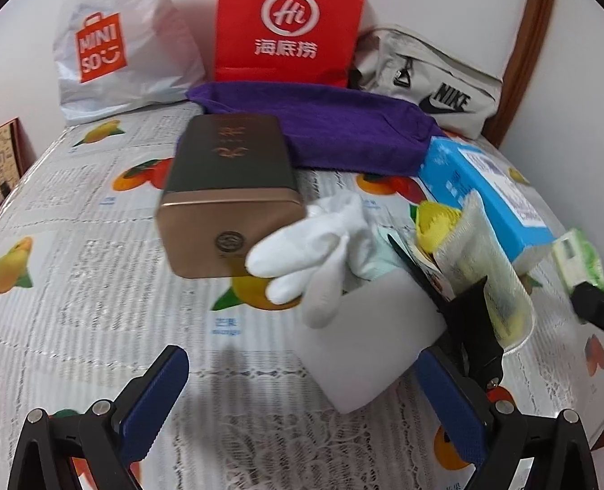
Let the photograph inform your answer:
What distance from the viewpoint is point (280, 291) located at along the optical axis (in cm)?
16.1

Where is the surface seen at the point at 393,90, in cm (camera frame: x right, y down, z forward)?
(16.2, -28.3, 42.5)

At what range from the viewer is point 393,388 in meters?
0.140

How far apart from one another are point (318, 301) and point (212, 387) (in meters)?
0.076

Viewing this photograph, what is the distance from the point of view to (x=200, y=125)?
7.34 inches

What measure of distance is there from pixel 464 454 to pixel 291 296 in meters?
0.126

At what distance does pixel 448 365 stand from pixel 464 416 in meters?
0.025

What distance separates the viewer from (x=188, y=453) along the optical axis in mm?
99

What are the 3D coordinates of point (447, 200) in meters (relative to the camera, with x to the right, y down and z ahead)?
(0.152, -0.050, 0.260)

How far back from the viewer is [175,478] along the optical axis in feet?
0.288

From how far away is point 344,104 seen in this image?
415 mm

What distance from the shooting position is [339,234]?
14.1 centimetres

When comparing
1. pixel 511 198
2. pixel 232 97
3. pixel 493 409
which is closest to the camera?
pixel 493 409

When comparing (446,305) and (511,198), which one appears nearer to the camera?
(446,305)

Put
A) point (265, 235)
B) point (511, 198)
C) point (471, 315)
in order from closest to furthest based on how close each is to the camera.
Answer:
point (471, 315) → point (265, 235) → point (511, 198)

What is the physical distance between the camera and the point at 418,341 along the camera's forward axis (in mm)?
131

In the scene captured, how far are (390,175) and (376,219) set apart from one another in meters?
0.082

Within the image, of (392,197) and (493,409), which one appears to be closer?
(493,409)

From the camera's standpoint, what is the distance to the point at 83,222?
186 millimetres

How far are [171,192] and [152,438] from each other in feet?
0.378

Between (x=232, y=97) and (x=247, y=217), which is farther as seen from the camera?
(x=232, y=97)

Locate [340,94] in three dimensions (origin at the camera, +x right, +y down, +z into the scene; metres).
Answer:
(0.063, -0.249, 0.405)

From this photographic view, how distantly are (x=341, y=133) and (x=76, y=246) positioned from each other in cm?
32.1
